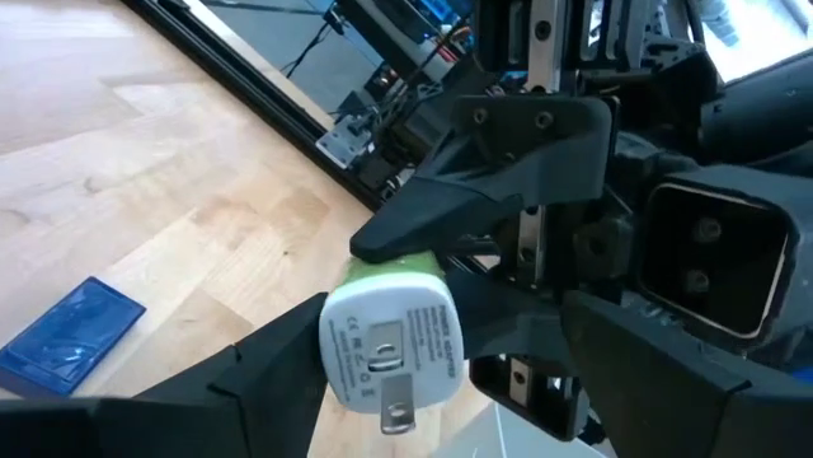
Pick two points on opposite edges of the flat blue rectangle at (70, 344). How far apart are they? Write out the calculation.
Real size ≈ 3.6 cm
Opposite edges: (41, 315), (93, 367)
Size in the image = √((93 - 41)² + (367 - 315)²) = 74 px
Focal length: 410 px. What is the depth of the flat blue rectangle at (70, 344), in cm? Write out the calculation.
Distance = focal length × real size / size in the image = 410 × 3.6 / 74 = 19.9 cm
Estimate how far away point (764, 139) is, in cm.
15.8
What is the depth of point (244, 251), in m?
0.348
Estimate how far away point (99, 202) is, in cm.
28.2
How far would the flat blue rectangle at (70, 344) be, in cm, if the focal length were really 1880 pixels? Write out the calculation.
Distance = focal length × real size / size in the image = 1880 × 3.6 / 74 = 91.5 cm
